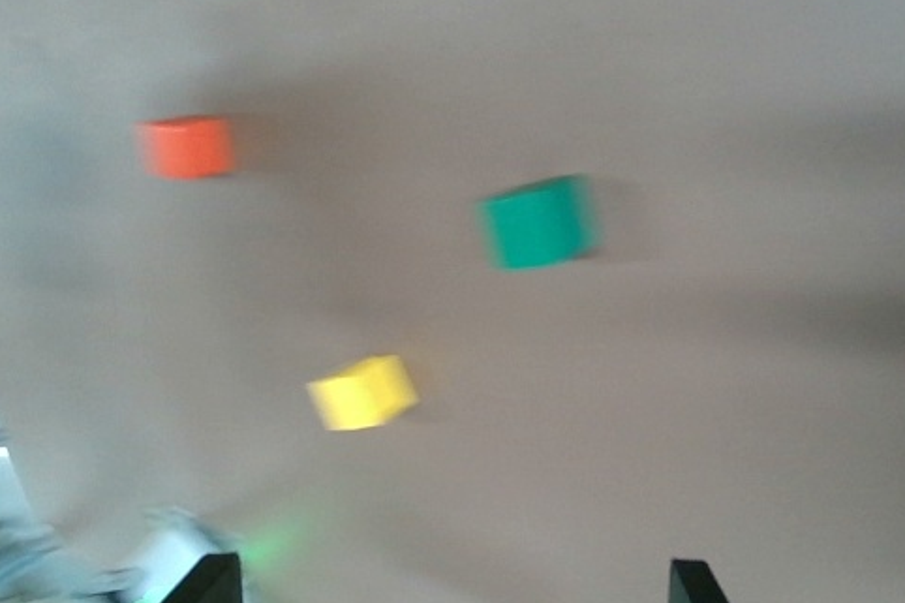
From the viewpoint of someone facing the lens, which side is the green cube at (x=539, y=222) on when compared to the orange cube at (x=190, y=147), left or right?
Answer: Left.
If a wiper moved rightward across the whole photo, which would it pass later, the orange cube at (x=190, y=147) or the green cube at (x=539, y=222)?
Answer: The green cube.
